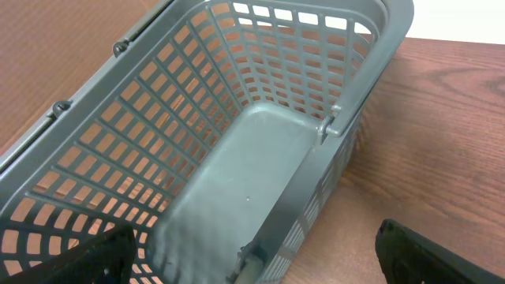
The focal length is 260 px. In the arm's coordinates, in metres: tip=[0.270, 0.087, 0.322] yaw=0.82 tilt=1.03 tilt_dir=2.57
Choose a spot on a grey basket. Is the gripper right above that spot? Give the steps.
Grey basket: at (193, 149)
Going straight down, the gripper lands at: (282, 256)
Error right in the picture ~ -0.192 m
Error up in the picture ~ 0.210 m
Picture right, in the arm's axes = (cos(yaw), sin(yaw)) = (cos(0.82), sin(0.82)) = (0.682, 0.731)
Picture up, in the arm's axes = (-sin(yaw), cos(yaw)) = (-0.731, 0.682)
Move = error right * picture right + error up * picture up = -0.192 * (0.682, 0.731) + 0.210 * (-0.731, 0.682) = (-0.284, 0.003) m
New position = tip + move = (0.270, 0.087) + (-0.284, 0.003) = (-0.014, 0.090) m
Distance to move = sqrt((-0.284)**2 + 0.003**2) = 0.284 m
Lined up (within 0.02 m)? 0.284 >= 0.02, so no
